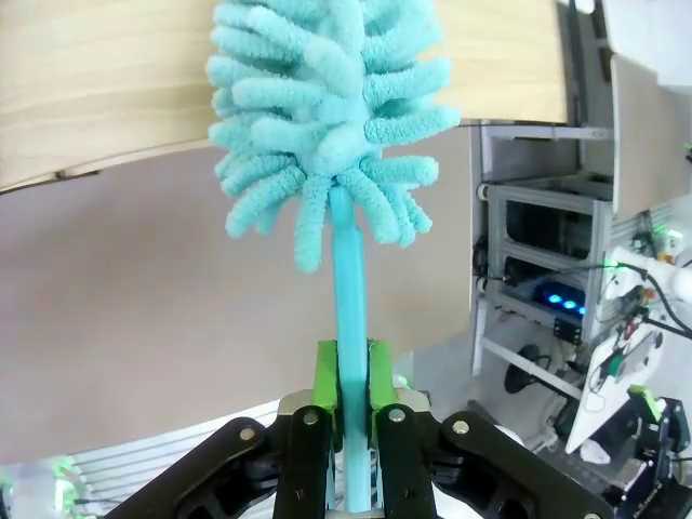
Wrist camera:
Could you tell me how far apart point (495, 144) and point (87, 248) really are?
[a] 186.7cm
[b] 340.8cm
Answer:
a
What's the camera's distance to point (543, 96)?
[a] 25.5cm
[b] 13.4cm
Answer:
a
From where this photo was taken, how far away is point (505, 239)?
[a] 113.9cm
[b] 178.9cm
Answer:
b
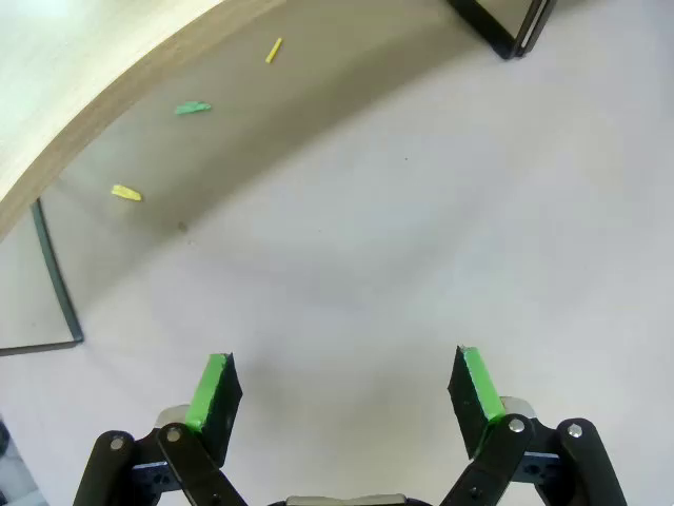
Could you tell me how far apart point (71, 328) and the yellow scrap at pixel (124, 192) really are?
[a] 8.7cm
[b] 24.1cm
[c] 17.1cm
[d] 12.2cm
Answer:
d
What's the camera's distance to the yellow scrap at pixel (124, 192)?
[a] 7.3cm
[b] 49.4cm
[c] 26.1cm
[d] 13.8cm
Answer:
c
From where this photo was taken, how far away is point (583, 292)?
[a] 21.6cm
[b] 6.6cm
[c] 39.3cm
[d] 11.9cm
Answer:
a
